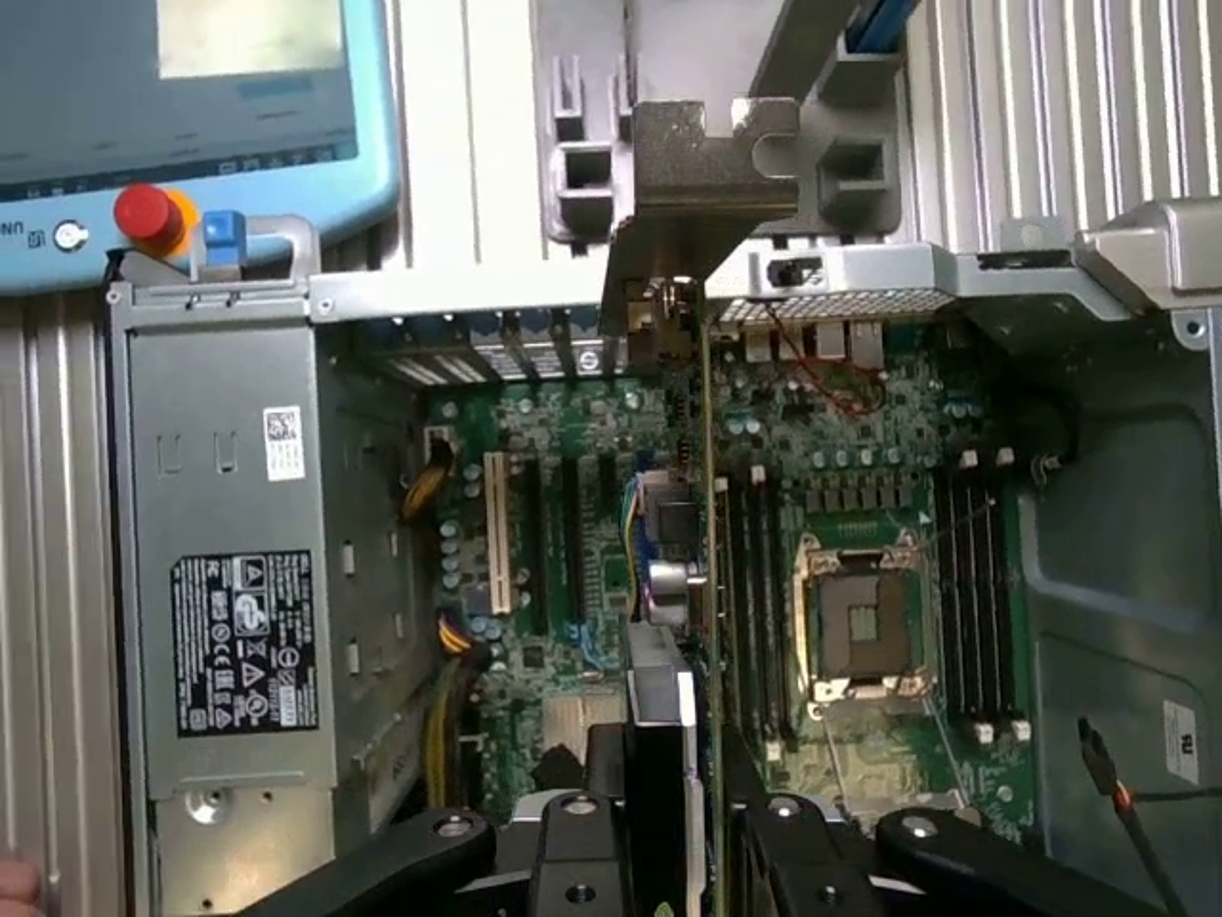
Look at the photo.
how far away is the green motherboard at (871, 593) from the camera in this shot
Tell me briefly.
That's 412 millimeters.
